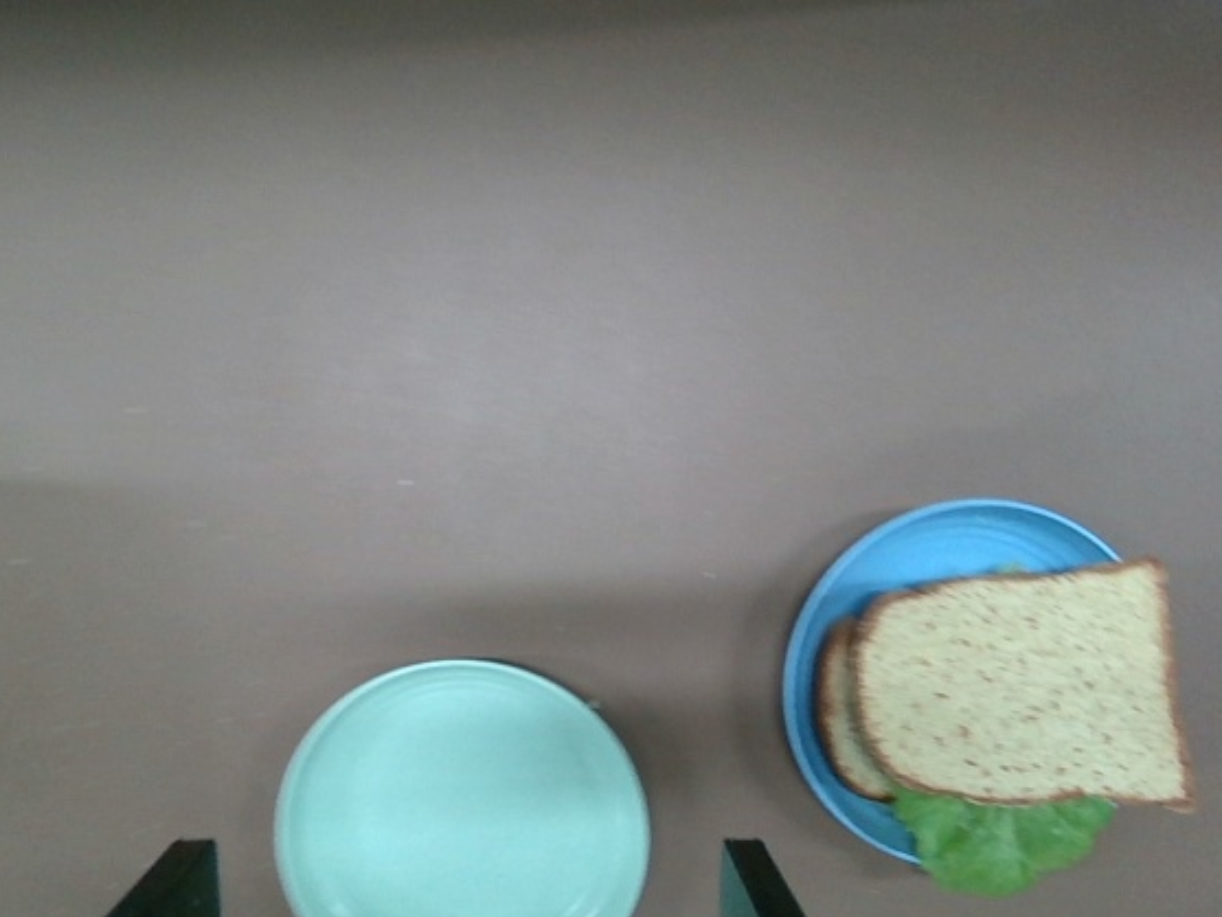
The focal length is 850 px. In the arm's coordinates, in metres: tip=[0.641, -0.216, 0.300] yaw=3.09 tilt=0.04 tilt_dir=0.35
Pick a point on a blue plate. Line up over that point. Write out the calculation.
Blue plate: at (955, 538)
Going straight down, the gripper lands at: (532, 590)
Error right in the image ≈ 0.227 m
Error up in the image ≈ 0.026 m
Image right, in the arm's axes = (cos(yaw), sin(yaw)) = (cos(3.09), sin(3.09)) = (-0.999, 0.052)
Image up, in the arm's axes = (-sin(yaw), cos(yaw)) = (-0.052, -0.999)
Move = error right × image right + error up × image up = 0.227 × (-0.999, 0.052) + 0.026 × (-0.052, -0.999) = (-0.228, -0.014) m
Target = tip + move = (0.641, -0.216) + (-0.228, -0.014) = (0.413, -0.230) m
Distance to move = √((-0.228)² + (-0.014)²) = 0.228 m
Lined up before the move (within 0.02 m)? 0.228 ≥ 0.02, so no
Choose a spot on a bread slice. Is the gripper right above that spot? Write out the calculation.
Bread slice: at (1010, 689)
Going straight down, the gripper lands at: (532, 590)
Error right in the image ≈ 0.233 m
Error up in the image ≈ -0.042 m
Image right, in the arm's axes = (cos(yaw), sin(yaw)) = (cos(3.09), sin(3.09)) = (-0.999, 0.052)
Image up, in the arm's axes = (-sin(yaw), cos(yaw)) = (-0.052, -0.999)
Move = error right × image right + error up × image up = 0.233 × (-0.999, 0.052) + (-0.042) × (-0.052, -0.999) = (-0.231, 0.054) m
Target = tip + move = (0.641, -0.216) + (-0.231, 0.054) = (0.410, -0.162) m
Distance to move = √((-0.231)² + 0.054²) = 0.237 m
Lined up (within 0.02 m)? 0.237 ≥ 0.02, so no
